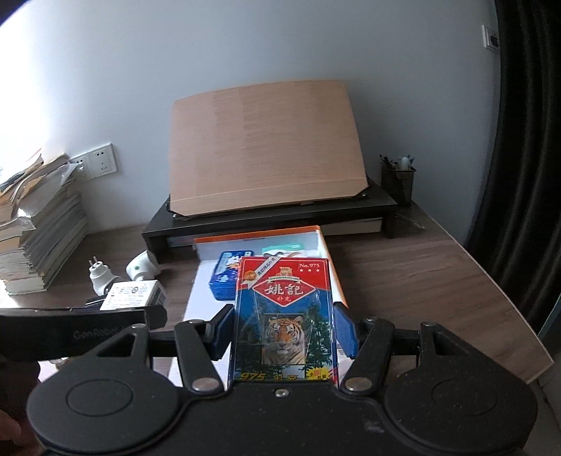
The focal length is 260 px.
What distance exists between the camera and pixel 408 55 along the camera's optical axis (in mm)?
475

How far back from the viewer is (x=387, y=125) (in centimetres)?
57.6

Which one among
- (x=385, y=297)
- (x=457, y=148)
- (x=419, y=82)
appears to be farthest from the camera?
(x=457, y=148)

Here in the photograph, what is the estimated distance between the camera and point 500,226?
62.0 cm

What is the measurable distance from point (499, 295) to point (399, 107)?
49.5 centimetres

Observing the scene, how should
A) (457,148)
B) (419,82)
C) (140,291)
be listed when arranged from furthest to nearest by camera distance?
1. (457,148)
2. (419,82)
3. (140,291)

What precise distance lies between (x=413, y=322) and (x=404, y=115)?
1.708 ft

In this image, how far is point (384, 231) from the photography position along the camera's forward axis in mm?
503

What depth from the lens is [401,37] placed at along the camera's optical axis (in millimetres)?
447

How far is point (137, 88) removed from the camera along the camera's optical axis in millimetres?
485

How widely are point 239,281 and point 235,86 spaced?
53.8 centimetres

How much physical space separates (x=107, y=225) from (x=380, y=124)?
82.0cm

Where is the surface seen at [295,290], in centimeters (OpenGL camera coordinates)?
(0.7, -2.5, -14.2)

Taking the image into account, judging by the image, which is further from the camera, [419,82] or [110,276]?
[419,82]

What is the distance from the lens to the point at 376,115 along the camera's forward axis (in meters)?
0.565

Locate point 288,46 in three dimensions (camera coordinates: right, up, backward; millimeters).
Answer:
(13, 451, -468)

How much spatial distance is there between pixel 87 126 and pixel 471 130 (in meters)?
1.096

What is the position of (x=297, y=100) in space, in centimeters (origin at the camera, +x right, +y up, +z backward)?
(2.9, 30.0, -48.5)

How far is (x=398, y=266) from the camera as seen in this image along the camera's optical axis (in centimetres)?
42.1

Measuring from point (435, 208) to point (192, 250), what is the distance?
695 mm

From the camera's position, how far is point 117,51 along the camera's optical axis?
419 mm

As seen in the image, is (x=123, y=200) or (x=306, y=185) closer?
(x=306, y=185)

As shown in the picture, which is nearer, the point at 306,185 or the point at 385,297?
the point at 385,297
